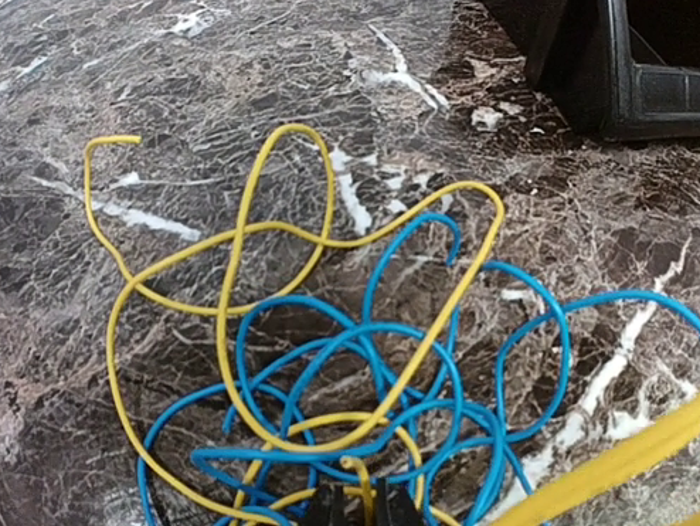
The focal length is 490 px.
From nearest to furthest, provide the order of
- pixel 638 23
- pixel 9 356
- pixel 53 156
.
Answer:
pixel 9 356 < pixel 53 156 < pixel 638 23

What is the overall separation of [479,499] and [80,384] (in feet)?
0.38

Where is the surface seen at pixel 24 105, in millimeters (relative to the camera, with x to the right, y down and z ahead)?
(-159, -75, 192)

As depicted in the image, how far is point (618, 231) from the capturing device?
0.16 meters

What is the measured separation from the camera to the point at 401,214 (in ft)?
0.53

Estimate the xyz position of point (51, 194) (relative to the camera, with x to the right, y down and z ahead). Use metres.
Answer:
(-0.116, -0.026, 0.163)

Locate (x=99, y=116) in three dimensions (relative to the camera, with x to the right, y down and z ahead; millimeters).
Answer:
(-109, -63, 186)

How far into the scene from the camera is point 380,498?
3.36 inches

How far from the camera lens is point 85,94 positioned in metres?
0.20

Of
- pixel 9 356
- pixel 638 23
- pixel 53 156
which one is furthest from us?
pixel 638 23

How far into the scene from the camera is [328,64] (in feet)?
0.67

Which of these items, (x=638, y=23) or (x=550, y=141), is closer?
(x=550, y=141)

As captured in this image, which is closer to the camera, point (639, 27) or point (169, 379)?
point (169, 379)

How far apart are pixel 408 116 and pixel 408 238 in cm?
5.9

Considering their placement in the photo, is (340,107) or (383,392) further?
(340,107)

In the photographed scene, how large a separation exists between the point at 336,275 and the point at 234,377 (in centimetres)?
4.4

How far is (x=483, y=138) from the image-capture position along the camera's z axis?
0.601 feet

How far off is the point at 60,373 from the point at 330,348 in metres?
0.08

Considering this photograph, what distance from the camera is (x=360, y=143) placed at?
0.18 m

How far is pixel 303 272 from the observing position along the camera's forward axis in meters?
0.15

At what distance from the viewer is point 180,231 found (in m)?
0.15

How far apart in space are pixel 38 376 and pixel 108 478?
1.59 inches

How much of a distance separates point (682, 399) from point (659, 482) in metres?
0.03
